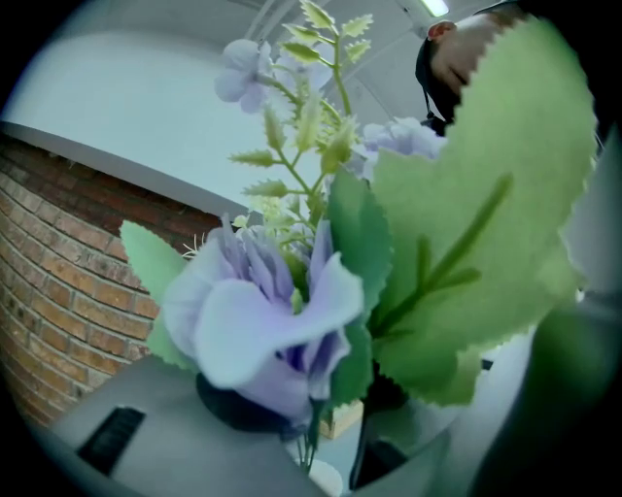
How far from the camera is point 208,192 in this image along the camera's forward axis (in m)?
0.29

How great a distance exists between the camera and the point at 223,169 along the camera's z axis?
1.067 feet

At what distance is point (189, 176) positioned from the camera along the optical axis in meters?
0.26

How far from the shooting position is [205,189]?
0.939 ft

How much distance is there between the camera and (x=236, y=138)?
377 millimetres

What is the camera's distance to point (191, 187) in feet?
0.90

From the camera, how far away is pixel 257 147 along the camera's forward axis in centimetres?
42.3

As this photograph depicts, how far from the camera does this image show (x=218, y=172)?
31.5 cm

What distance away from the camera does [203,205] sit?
0.33 meters
